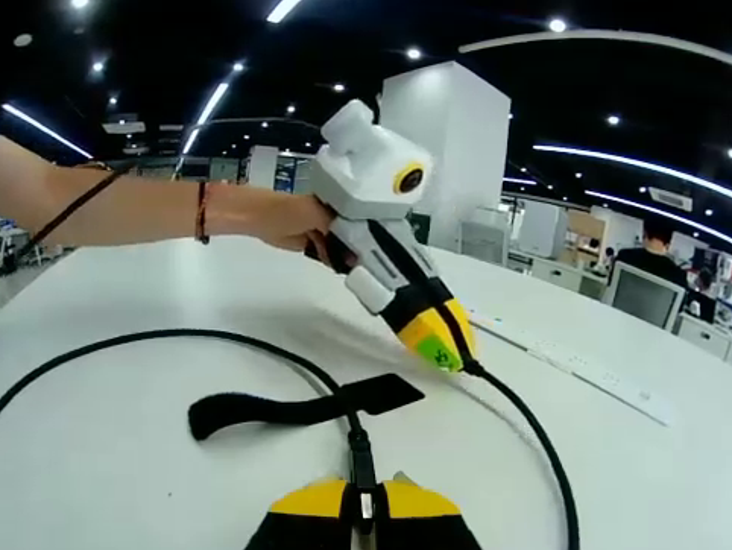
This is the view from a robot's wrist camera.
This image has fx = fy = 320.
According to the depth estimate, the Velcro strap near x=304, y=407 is 15.6 cm from the camera.
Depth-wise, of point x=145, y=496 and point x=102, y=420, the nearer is point x=145, y=496.
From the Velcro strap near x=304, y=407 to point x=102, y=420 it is 11.6 cm.
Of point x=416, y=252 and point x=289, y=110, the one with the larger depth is point x=289, y=110.
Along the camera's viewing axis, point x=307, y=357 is 22.3 cm out.
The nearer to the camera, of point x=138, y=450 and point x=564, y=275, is point x=138, y=450.
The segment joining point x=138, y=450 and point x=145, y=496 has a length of 2.9 cm.
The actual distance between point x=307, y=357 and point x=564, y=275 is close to 219.9 cm.
